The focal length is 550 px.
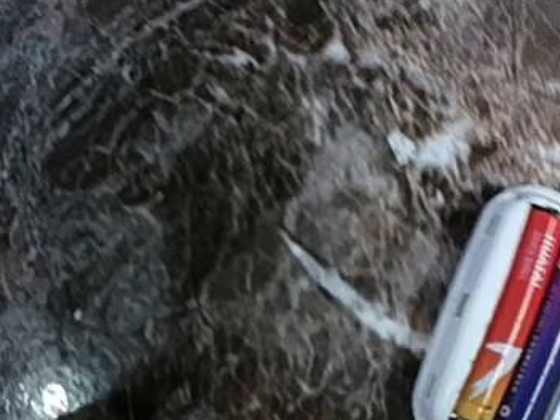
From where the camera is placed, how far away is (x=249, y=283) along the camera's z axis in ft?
0.363

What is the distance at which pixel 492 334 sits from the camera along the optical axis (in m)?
0.098

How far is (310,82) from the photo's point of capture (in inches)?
4.51

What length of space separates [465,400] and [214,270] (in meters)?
0.056

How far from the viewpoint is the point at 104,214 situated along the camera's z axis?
111mm

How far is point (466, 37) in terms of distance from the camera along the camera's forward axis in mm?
116

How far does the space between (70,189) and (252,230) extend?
0.132ft

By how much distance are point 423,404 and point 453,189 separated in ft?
0.146

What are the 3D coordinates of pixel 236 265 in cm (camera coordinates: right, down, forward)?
(-0.9, 1.1, 11.1)

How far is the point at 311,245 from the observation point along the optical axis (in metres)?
0.111

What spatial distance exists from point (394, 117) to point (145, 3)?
0.199 feet

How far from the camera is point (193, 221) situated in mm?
112

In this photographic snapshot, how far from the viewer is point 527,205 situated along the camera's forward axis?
0.102m

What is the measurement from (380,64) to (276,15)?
0.025 metres

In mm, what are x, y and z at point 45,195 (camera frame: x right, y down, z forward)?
(-51, -3, 112)

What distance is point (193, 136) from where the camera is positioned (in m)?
0.113

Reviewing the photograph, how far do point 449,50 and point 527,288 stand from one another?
5.4 cm

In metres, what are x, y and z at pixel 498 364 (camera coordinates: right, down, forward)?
(0.042, 0.029, 0.097)
